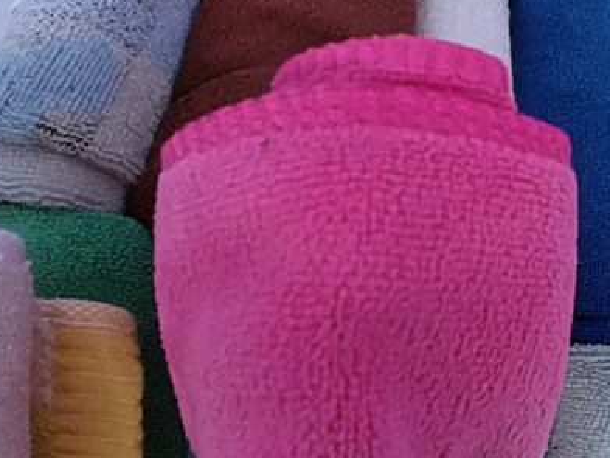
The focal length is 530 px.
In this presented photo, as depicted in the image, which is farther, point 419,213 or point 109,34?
point 109,34

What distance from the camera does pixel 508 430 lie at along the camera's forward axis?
71mm

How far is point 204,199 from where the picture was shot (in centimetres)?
7.4

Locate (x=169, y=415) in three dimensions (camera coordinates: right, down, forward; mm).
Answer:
(-32, 43, 115)

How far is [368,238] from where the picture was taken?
6.6 cm

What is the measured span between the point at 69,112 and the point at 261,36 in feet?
0.18

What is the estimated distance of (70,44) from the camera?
0.377 feet

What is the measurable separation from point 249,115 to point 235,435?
44 mm

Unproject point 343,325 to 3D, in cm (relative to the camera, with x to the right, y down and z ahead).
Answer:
(0.5, 1.2, 6.5)

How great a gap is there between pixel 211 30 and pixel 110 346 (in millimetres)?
89

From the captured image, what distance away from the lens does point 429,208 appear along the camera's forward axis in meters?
0.07

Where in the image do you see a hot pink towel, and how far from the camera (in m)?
[371, 325], 0.065 m

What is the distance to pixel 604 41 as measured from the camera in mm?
143

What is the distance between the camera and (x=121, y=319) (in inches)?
4.06

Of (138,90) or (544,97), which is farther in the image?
(544,97)

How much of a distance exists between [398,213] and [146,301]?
0.235 feet

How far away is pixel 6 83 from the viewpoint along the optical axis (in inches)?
4.30

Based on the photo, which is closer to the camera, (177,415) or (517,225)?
(517,225)
